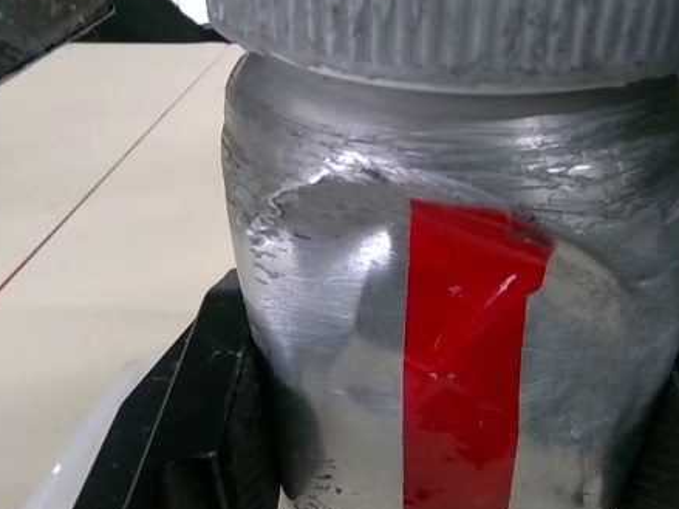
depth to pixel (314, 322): 6.1 cm
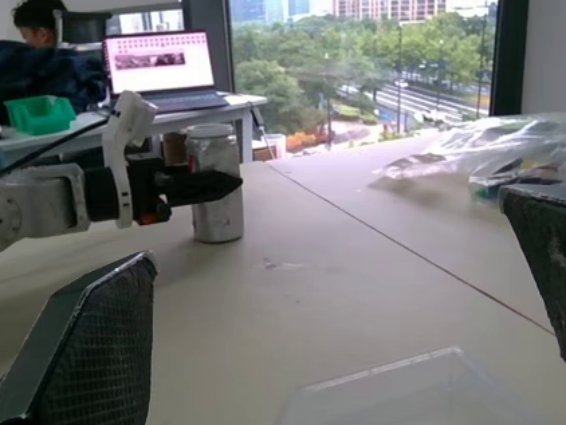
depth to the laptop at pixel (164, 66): 169.1 cm
